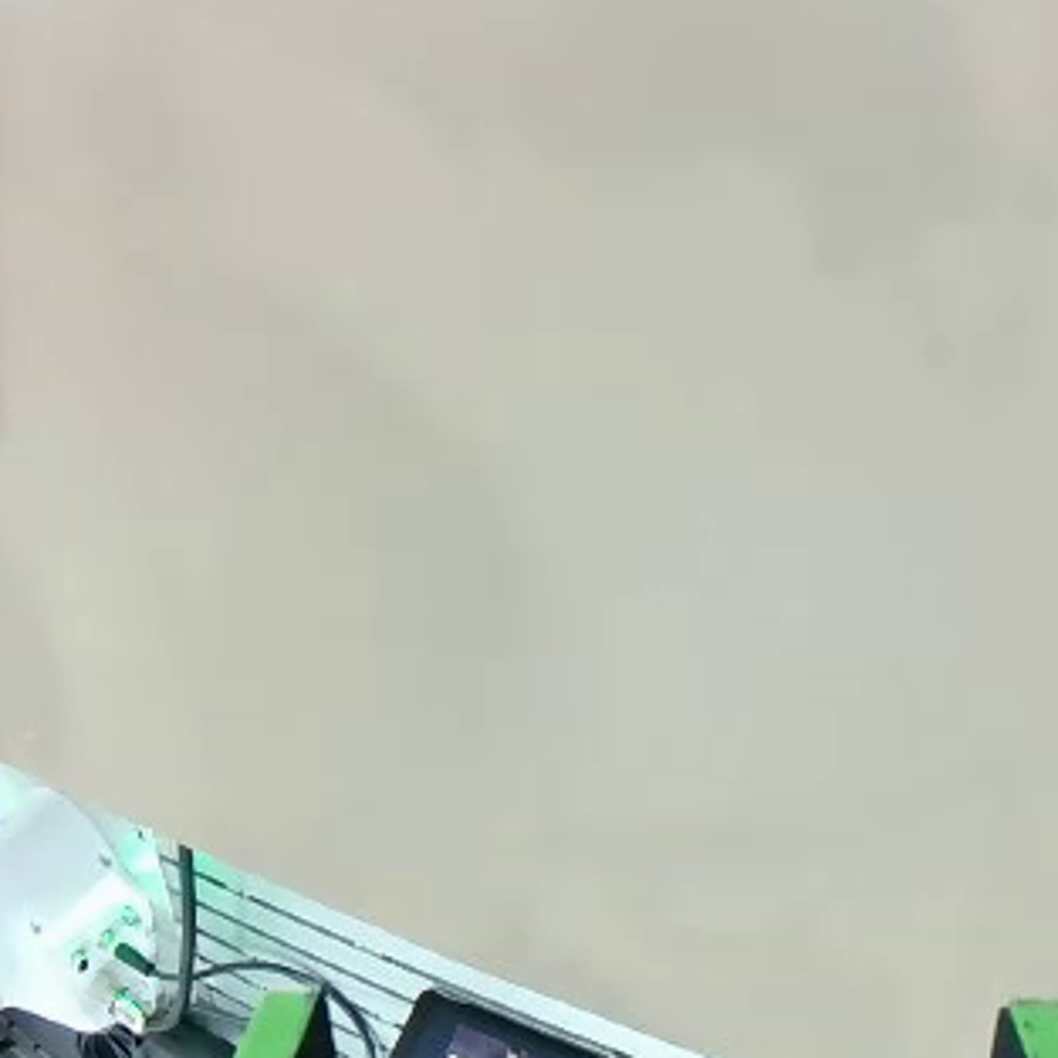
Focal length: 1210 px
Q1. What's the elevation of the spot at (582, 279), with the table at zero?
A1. 0 centimetres

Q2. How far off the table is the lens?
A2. 29 centimetres

